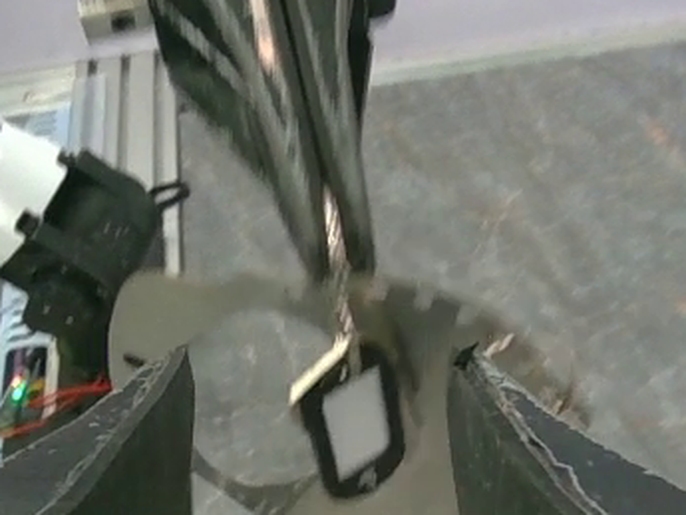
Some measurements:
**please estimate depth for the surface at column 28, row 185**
0.445 m

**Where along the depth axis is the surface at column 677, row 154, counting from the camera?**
0.654 m

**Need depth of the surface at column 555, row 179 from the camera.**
0.647 m

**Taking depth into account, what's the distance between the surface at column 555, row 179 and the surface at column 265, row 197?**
0.218 m

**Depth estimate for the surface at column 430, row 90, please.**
0.717 m

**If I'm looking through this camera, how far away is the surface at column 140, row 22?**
0.210 m

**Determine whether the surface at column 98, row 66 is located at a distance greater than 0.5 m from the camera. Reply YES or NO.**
YES

